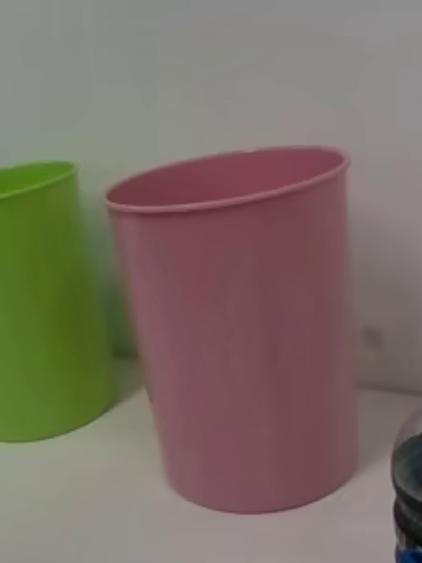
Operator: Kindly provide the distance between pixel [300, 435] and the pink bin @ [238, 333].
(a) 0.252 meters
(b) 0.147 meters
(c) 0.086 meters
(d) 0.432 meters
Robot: c
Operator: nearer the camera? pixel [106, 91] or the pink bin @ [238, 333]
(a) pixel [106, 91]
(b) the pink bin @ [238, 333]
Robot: b
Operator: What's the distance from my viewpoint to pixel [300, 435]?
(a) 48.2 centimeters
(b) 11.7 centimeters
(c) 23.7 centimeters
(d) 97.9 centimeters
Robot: a
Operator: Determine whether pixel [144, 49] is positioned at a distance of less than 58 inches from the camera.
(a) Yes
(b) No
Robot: a
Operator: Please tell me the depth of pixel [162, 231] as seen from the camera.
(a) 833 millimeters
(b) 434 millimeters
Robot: b
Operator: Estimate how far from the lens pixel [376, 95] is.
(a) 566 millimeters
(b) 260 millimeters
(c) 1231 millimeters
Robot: a
